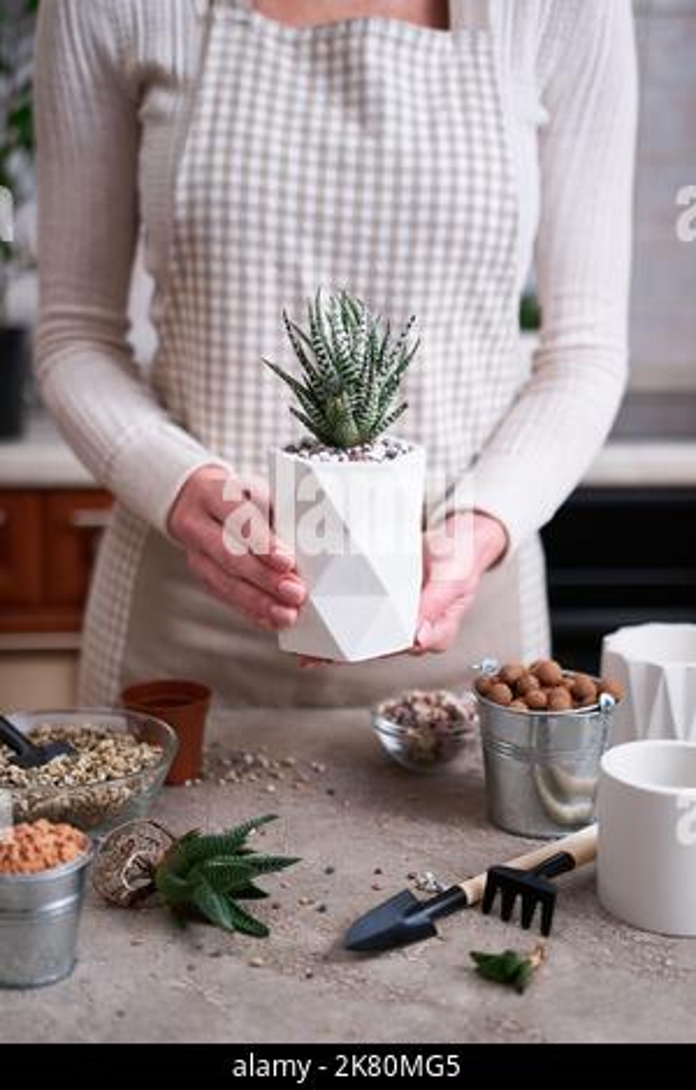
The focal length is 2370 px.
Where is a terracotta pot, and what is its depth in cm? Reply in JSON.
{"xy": [179, 717], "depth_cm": 156.3}
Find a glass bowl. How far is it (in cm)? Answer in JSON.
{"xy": [425, 734], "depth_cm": 158.1}
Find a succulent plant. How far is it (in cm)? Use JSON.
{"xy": [186, 873], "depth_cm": 136.6}
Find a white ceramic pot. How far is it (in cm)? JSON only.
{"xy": [353, 550], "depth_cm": 148.2}
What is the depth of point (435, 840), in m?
1.477
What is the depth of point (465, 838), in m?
1.482
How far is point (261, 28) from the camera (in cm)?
173.5
